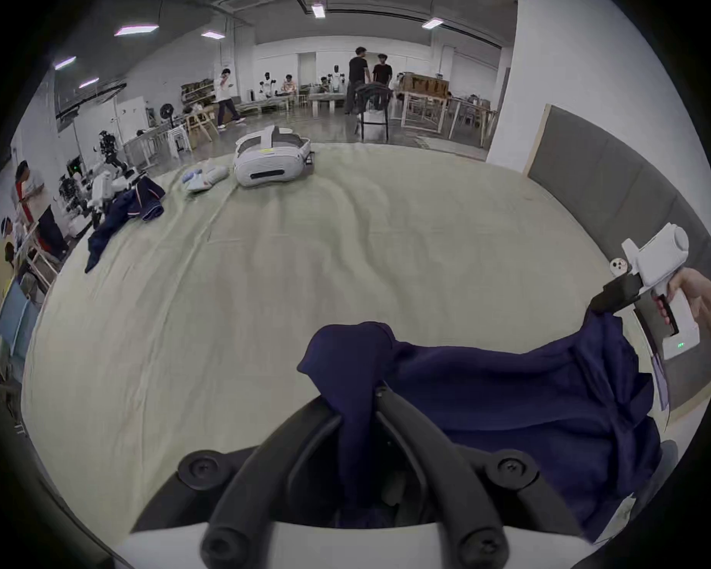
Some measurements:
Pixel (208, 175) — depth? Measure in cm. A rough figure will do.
44
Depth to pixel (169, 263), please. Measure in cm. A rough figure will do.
27
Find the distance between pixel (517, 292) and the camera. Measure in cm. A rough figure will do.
26
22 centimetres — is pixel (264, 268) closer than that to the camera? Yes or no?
no
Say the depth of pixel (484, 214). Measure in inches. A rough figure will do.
16
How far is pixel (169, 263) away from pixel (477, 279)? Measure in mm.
477
